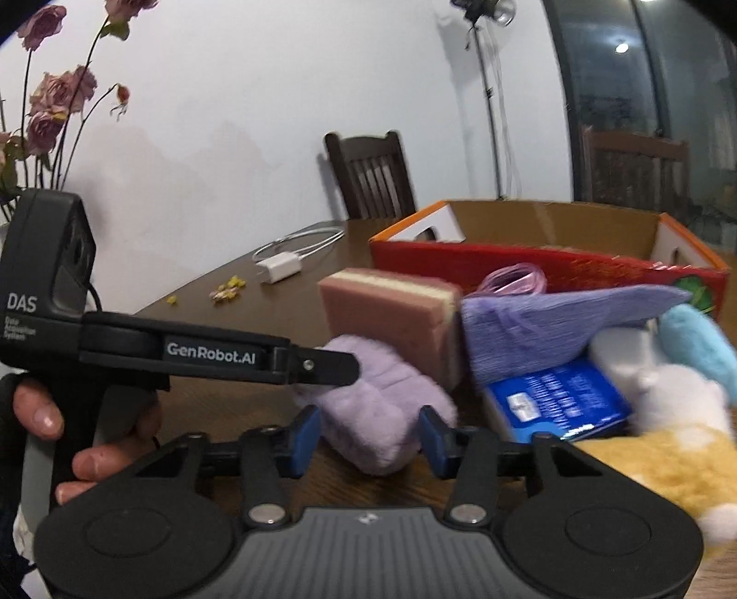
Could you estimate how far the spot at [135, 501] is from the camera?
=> 50 mm.
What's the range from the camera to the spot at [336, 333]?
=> 247 mm.
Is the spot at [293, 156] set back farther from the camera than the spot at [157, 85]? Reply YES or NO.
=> YES.
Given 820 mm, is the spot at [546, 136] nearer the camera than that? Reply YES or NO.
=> NO.
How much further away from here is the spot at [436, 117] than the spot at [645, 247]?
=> 1045 mm.
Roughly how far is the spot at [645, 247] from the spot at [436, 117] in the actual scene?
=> 1390 mm.
